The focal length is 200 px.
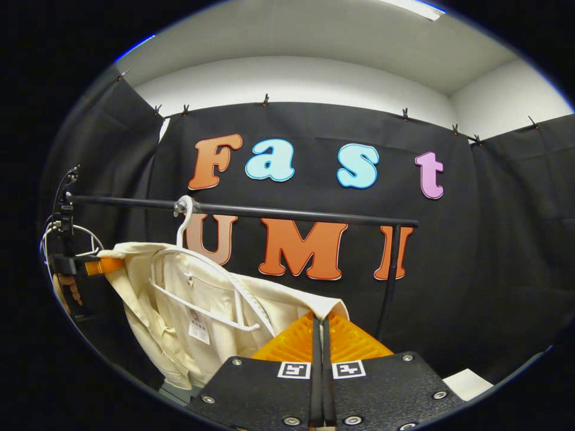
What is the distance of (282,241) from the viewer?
80.6 cm

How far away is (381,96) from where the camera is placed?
1.102m

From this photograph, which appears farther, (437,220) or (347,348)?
(437,220)

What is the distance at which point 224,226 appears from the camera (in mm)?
874

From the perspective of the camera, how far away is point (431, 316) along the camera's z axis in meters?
0.662

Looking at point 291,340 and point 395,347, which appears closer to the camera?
point 291,340

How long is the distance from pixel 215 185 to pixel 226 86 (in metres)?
1.223

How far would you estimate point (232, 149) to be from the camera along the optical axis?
3.293 ft

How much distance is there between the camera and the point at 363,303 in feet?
2.375

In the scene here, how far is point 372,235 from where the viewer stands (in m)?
0.769

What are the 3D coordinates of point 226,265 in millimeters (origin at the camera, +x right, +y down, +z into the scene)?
(-296, 262, 842)

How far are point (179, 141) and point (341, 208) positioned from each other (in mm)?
1147

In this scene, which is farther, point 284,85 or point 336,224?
point 284,85

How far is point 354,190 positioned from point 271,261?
20.62 inches

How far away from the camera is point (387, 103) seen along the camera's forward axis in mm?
1078

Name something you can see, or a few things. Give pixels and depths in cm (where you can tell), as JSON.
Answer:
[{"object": "rail", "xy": [290, 214], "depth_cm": 33.1}, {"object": "shirt", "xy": [172, 299]}, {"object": "thin black upright post", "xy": [390, 282], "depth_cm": 36.6}]

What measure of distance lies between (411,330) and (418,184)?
2.966 feet

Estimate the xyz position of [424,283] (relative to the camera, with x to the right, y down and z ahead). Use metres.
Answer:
(0.659, 0.384, 0.703)
